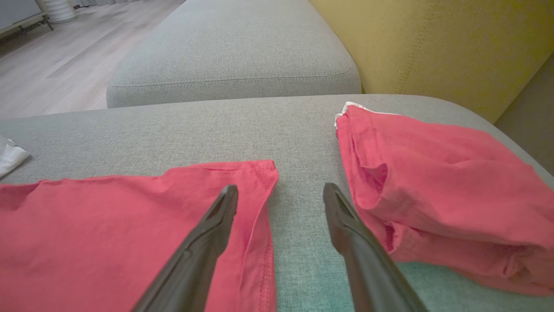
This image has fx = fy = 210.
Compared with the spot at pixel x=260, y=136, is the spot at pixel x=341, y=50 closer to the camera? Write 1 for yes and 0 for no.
0
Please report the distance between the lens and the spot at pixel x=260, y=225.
The z-distance from the camera to the spot at pixel x=260, y=225 is 5.5 in.
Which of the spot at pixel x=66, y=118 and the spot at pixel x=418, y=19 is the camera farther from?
Between the spot at pixel x=66, y=118 and the spot at pixel x=418, y=19, the one lying at greater depth is the spot at pixel x=418, y=19.
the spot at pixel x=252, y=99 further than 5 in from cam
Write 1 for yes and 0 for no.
1
